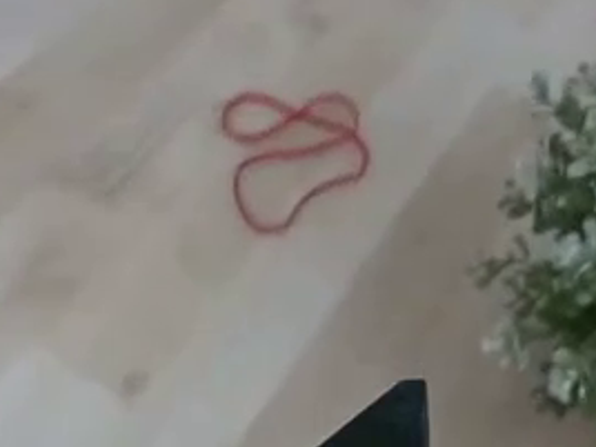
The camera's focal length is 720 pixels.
In this image, the depth of pixel (x=138, y=236) is roughly 13.6 inches.
As the crow flies, pixel (x=490, y=23) to pixel (x=138, y=236) is 9.2 inches.
A string stretched from pixel (x=525, y=296) to pixel (x=365, y=443) would measure 6.3 inches.
Of pixel (x=336, y=179) and pixel (x=227, y=445), the one with the larger depth is pixel (x=336, y=179).
Of pixel (x=365, y=443) and pixel (x=490, y=23), the camera is closer to pixel (x=365, y=443).
Looking through the camera, pixel (x=594, y=34) is about 16.9 inches away.
From the lens, pixel (x=525, y=296) is about 8.9 inches away.
